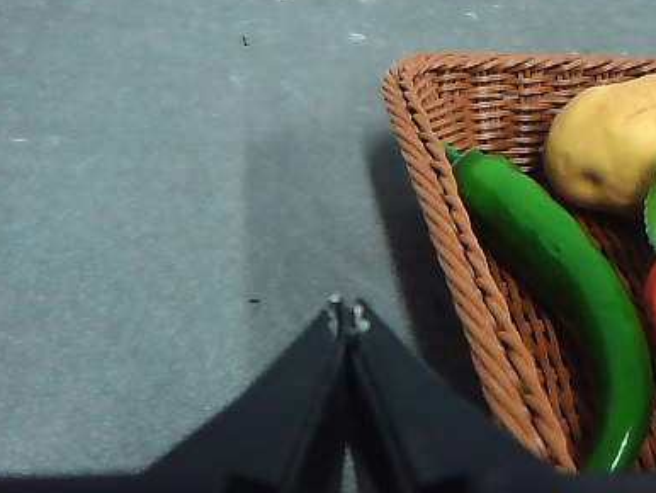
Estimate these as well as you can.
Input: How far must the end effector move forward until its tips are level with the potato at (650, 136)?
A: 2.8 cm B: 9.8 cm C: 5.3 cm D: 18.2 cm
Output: D
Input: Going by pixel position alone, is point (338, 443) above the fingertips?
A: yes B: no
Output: B
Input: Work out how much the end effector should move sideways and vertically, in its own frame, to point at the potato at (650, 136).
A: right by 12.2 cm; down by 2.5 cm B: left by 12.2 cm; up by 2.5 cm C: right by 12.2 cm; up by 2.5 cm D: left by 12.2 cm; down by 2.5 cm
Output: A
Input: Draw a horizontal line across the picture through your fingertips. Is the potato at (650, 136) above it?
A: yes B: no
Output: A
